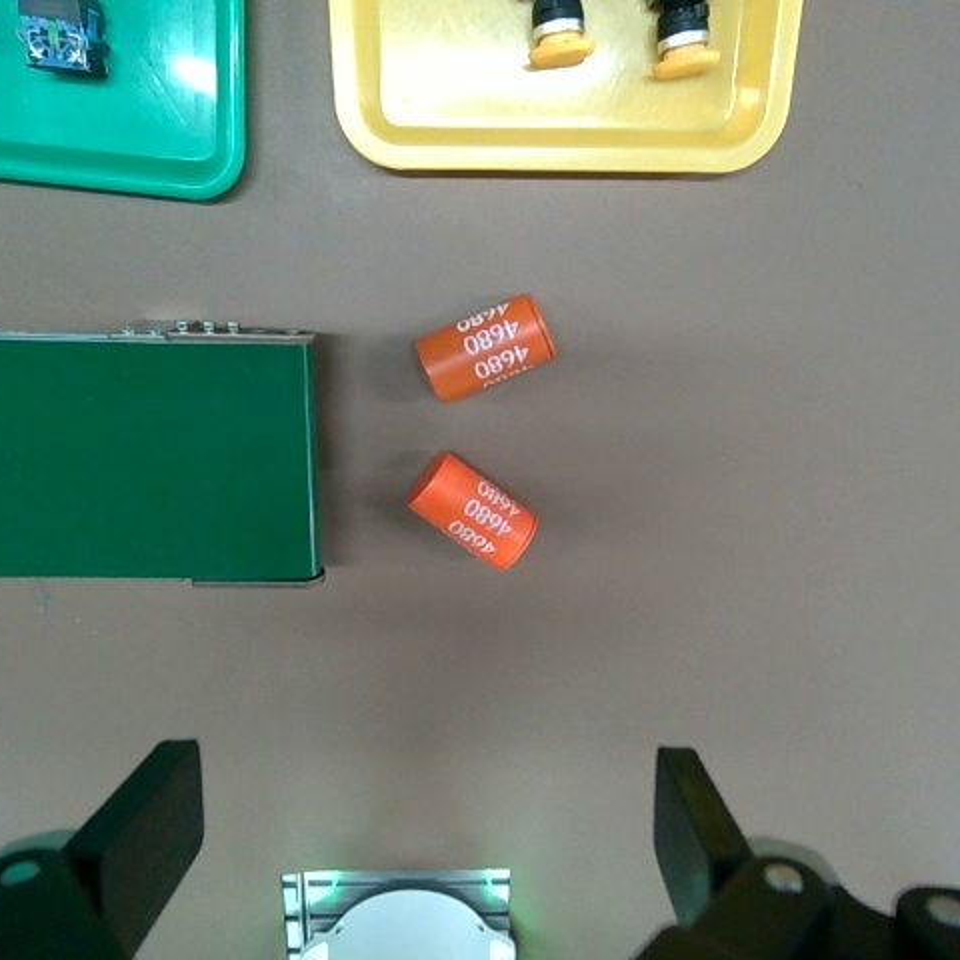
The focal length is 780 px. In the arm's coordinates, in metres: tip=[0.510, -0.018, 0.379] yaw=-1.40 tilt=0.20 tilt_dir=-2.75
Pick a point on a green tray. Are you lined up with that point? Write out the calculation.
Green tray: at (155, 129)
Spot straight below the gripper: (439, 397)
Gap right in the picture ≈ -0.167 m
Gap up in the picture ≈ 0.170 m
Picture right, in the arm's axes = (cos(yaw), sin(yaw)) = (cos(-1.40), sin(-1.40)) = (0.170, -0.985)
Picture up, in the arm's axes = (-sin(yaw), cos(yaw)) = (0.985, 0.170)
Move = gap right × picture right + gap up × picture up = -0.167 × (0.170, -0.985) + 0.170 × (0.985, 0.170) = (0.139, 0.193) m
Goal = tip + move = (0.510, -0.018) + (0.139, 0.193) = (0.649, 0.175) m
Distance to move = √(0.139² + 0.193²) = 0.238 m
Lined up (within 0.02 m)? 0.238 ≥ 0.02, so no
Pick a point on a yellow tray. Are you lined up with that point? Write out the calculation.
Yellow tray: at (439, 91)
Spot straight below the gripper: (439, 397)
Gap right in the picture ≈ 0.005 m
Gap up in the picture ≈ 0.189 m
Picture right, in the arm's axes = (cos(yaw), sin(yaw)) = (cos(-1.40), sin(-1.40)) = (0.170, -0.985)
Picture up, in the arm's axes = (-sin(yaw), cos(yaw)) = (0.985, 0.170)
Move = gap right × picture right + gap up × picture up = 0.005 × (0.170, -0.985) + 0.189 × (0.985, 0.170) = (0.187, 0.027) m
Goal = tip + move = (0.510, -0.018) + (0.187, 0.027) = (0.697, 0.009) m
Distance to move = √(0.187² + 0.027²) = 0.189 m
Lined up (within 0.02 m)? 0.189 ≥ 0.02, so no
